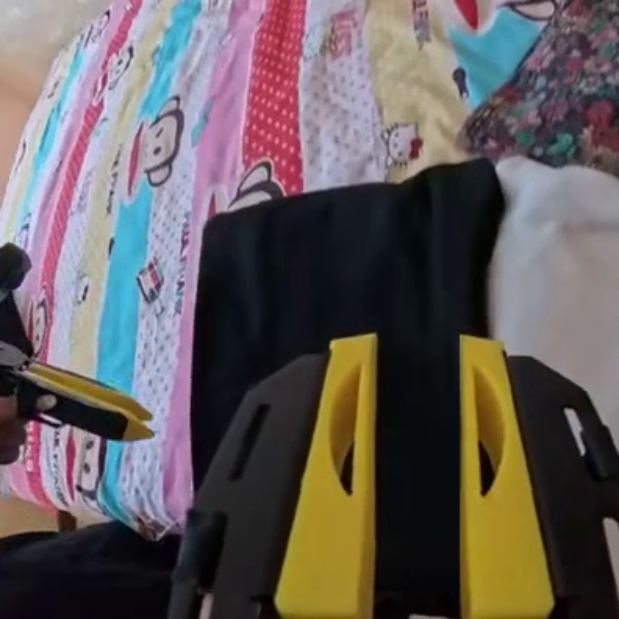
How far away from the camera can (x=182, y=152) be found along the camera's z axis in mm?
747

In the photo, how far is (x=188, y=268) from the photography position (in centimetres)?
64.1

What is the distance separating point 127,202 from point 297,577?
85.2 cm

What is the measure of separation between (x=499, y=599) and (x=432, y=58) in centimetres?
61.3

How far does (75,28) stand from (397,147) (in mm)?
1781

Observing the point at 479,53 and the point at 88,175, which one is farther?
the point at 88,175

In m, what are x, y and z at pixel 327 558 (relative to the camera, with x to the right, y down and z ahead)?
(0.002, 0.040, 0.063)

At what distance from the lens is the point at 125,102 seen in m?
0.964

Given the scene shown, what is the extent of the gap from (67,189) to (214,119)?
521 millimetres

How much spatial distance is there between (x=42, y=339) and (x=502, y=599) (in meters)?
1.025

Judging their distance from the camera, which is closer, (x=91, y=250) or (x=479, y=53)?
(x=479, y=53)

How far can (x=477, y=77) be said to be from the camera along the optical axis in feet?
1.558

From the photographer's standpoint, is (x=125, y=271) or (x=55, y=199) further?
(x=55, y=199)

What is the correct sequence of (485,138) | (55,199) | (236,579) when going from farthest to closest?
(55,199)
(485,138)
(236,579)

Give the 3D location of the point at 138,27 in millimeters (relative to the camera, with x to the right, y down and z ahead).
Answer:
(-540, -828, 1136)

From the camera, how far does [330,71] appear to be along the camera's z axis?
23.67 inches

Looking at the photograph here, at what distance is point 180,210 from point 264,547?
69.1 cm

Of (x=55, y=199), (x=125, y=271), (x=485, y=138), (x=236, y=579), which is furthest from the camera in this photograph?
(x=55, y=199)

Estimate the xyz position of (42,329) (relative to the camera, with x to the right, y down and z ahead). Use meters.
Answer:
(-0.588, 0.030, 0.888)

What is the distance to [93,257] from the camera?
2.675 feet

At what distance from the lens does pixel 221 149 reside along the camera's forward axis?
68.2 cm

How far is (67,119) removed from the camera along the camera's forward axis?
1.216 m

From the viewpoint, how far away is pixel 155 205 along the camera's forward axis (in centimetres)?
74.4
